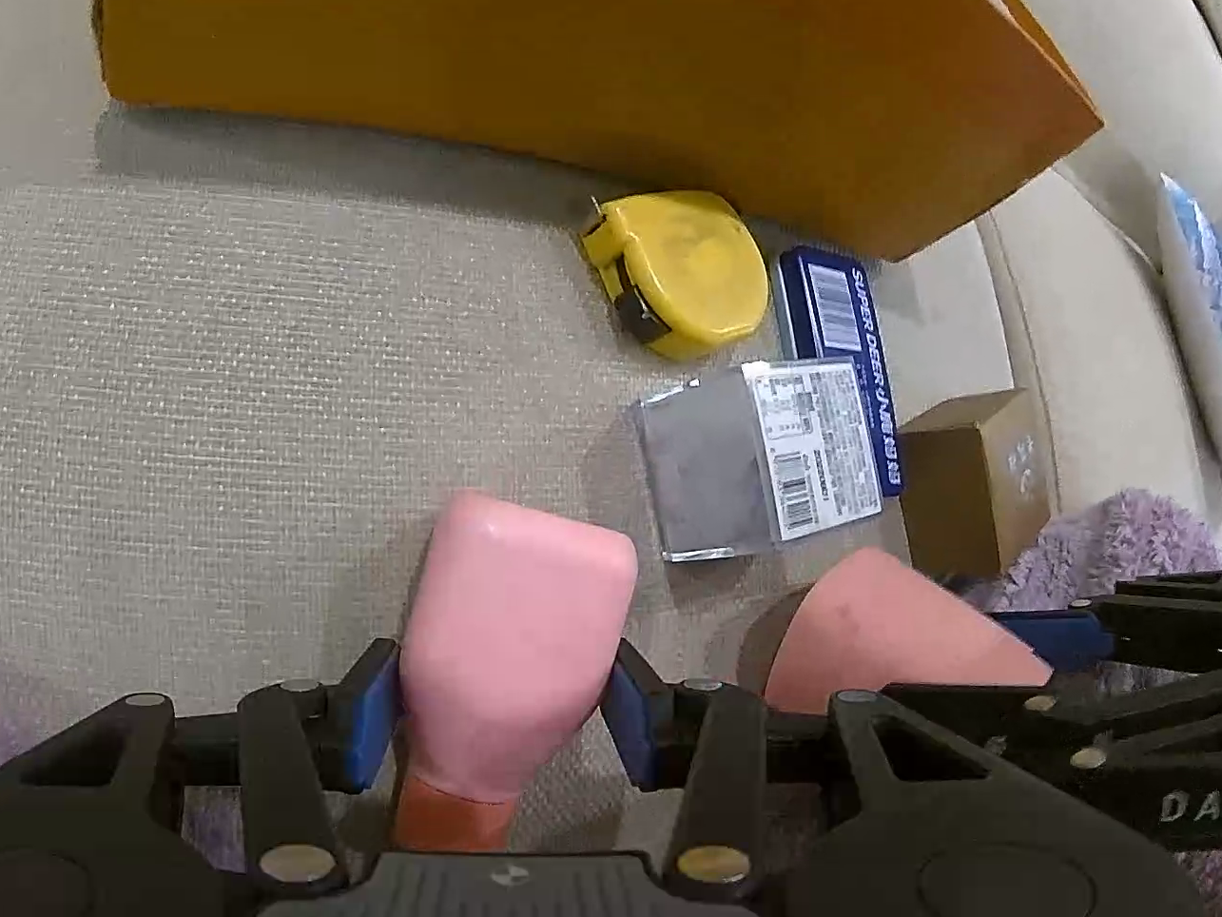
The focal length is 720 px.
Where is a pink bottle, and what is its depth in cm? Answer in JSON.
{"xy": [523, 597], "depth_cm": 12.3}
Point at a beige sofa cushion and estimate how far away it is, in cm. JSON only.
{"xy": [1083, 309], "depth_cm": 36.9}
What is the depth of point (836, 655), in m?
0.167
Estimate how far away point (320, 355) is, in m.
0.161
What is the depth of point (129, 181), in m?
0.149
